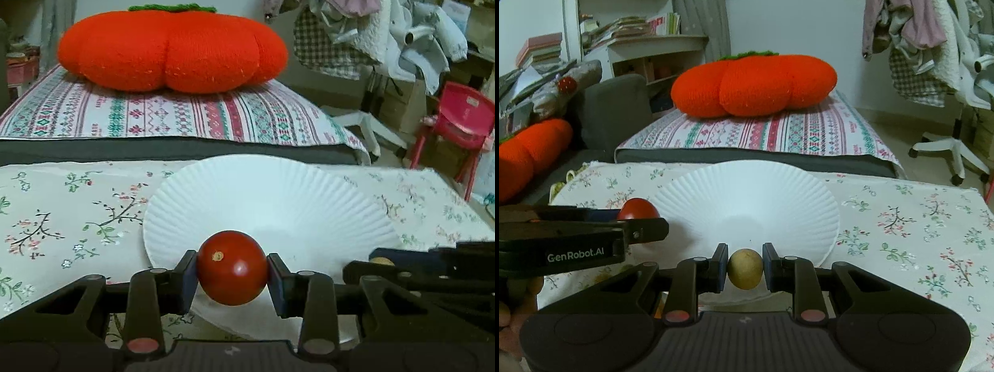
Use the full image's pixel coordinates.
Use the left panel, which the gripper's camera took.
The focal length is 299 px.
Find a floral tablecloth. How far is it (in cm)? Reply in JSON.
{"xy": [20, 219], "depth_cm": 22.4}
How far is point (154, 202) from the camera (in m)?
0.23
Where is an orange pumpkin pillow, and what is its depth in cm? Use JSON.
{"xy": [172, 49], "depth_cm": 32.4}
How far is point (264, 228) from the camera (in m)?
0.28
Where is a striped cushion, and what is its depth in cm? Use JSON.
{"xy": [160, 112], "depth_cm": 35.7}
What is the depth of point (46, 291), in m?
0.18
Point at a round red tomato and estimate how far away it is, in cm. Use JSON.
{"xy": [231, 268], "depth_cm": 13.1}
